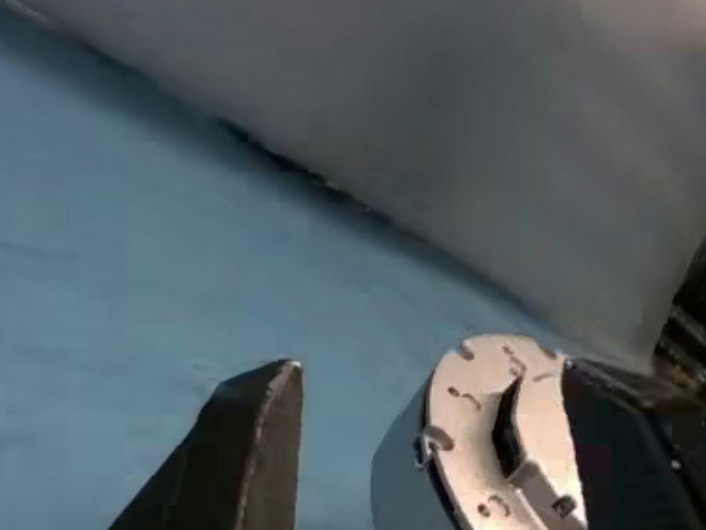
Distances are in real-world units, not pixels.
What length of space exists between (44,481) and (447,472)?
9.6cm

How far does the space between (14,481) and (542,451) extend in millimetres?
121

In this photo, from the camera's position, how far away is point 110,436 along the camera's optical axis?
20.5 centimetres

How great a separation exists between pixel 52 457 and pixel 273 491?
4.97 inches

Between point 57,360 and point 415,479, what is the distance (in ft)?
0.39

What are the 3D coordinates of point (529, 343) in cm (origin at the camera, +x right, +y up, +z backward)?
(4.9, -2.2, -20.4)

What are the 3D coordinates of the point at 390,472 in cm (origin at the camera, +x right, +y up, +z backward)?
(0.9, -4.8, -16.7)

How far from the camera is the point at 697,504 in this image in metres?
0.07

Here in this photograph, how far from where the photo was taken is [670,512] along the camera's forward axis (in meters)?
0.07

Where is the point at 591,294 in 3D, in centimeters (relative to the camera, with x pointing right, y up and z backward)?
(27.2, -3.4, -84.6)

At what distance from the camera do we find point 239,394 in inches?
3.33

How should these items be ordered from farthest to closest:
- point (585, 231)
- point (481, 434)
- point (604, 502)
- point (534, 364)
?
point (585, 231)
point (534, 364)
point (481, 434)
point (604, 502)

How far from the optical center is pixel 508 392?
0.606ft

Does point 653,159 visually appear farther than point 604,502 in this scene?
Yes

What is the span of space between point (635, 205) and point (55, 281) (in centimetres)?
70.5

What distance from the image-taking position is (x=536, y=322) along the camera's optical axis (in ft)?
2.65

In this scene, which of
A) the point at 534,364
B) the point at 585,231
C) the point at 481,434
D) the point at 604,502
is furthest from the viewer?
the point at 585,231

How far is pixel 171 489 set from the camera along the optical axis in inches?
2.78

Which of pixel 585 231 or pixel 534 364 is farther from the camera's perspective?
pixel 585 231

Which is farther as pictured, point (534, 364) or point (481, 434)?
point (534, 364)

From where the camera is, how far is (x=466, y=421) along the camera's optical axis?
172mm

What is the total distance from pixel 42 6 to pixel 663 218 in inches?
26.41

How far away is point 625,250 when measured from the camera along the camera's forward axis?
840mm
